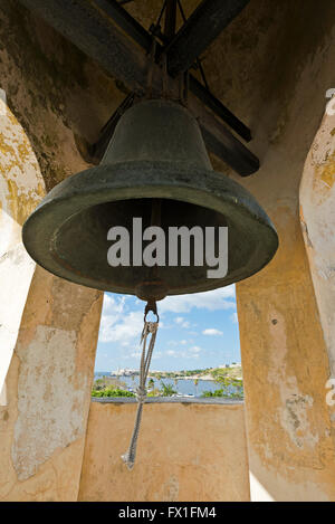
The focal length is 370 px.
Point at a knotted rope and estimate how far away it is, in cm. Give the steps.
Pixel: (142, 386)
Edge pixels: (128, 468), (155, 312)
Apparent size = sqrt((155 - 128)^2 + (468 - 312)^2) = 158 px
Actual size: about 52.7 cm
Distance from the camera = focal length * actual size / apparent size = 370 * 52.7 / 158 = 123.4 cm
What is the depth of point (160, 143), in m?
1.138
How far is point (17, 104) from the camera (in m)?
1.682
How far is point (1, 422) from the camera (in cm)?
159.5
